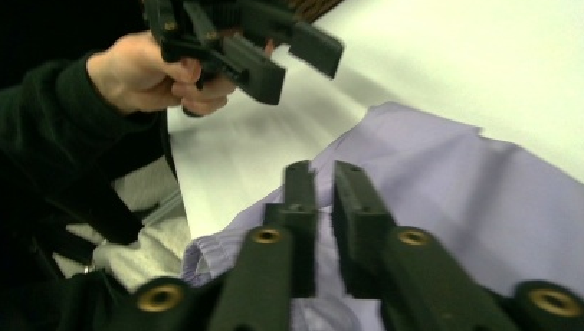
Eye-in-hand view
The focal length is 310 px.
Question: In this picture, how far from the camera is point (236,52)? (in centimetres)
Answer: Estimated at 17 cm.

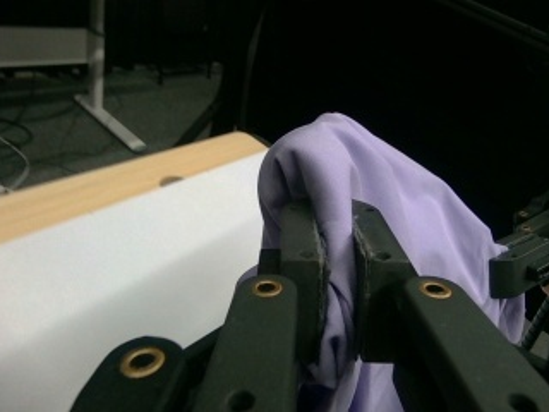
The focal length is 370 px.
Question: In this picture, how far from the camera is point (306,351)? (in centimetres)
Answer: Estimated at 8 cm.

